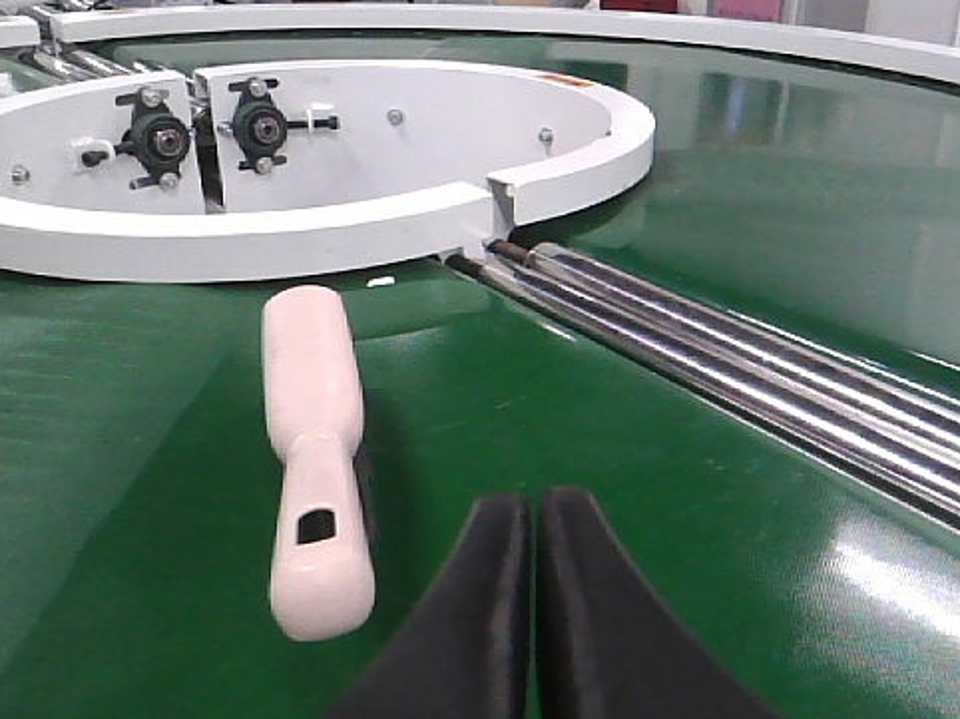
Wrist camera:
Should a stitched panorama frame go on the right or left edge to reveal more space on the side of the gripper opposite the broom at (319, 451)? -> right
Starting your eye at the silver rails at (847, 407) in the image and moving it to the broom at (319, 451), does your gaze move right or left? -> left
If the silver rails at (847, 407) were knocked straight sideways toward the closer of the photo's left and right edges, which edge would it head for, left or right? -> right
